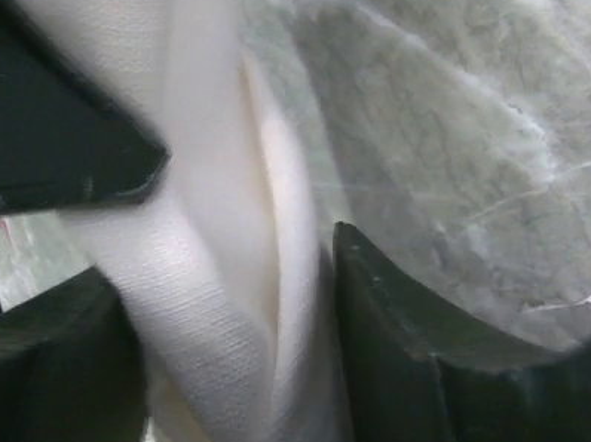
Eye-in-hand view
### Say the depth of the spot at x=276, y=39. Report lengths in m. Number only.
0.20

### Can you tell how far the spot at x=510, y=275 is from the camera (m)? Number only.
0.17

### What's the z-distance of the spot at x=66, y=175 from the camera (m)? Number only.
0.10

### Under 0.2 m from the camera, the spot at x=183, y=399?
yep

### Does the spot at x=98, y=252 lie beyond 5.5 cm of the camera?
yep

